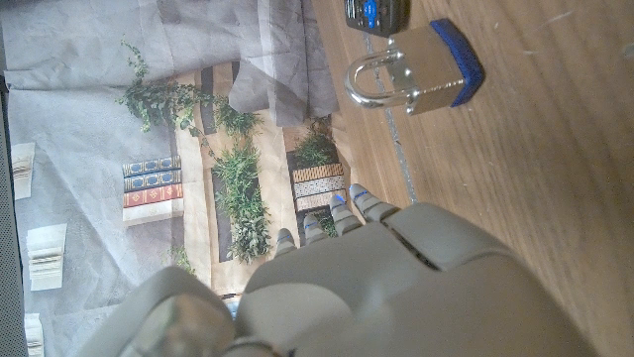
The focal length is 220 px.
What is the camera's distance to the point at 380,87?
0.970ft

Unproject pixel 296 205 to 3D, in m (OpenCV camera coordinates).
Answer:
(-0.036, 0.047, 0.518)

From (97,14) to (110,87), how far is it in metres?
0.197

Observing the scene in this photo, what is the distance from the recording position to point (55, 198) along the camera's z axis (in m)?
0.532

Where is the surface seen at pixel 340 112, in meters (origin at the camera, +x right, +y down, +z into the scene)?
(0.069, -0.160, 0.545)

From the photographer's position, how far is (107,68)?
0.600 metres

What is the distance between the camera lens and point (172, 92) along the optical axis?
21.61 inches

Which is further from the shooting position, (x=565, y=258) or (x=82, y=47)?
(x=82, y=47)

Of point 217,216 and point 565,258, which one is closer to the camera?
point 565,258

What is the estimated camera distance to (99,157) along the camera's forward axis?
0.545m

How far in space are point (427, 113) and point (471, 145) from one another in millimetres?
53

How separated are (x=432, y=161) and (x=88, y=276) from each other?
2.343 ft

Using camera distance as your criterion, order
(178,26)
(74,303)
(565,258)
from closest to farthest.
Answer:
(565,258) → (74,303) → (178,26)

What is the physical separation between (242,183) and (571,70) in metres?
0.515

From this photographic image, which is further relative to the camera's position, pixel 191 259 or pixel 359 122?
pixel 191 259

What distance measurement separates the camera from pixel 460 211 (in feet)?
0.609

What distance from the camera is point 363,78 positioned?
346 millimetres

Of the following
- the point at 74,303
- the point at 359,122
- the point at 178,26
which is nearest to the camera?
the point at 359,122

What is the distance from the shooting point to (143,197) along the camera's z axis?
52.6 centimetres

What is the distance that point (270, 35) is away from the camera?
58.2 cm

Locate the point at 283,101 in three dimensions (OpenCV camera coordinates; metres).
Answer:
(-0.070, -0.188, 0.553)

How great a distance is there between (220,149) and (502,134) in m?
0.523

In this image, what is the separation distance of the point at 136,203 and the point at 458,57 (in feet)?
2.125
